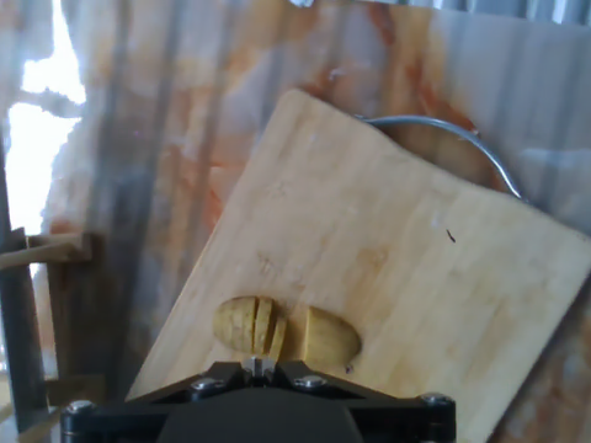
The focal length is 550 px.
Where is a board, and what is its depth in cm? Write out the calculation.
Position in the image: (357, 234)
Endpoints: (209, 239), (512, 396)
Apparent size = sqrt((512 - 209)**2 + (396 - 239)**2) = 341 px
Physical size ~ 23.2 cm
Depth = focal length * physical size / apparent size = 550 * 23.2 / 341 = 37.4 cm
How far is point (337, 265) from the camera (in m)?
0.386
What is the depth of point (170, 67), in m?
0.412
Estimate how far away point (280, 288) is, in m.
0.394
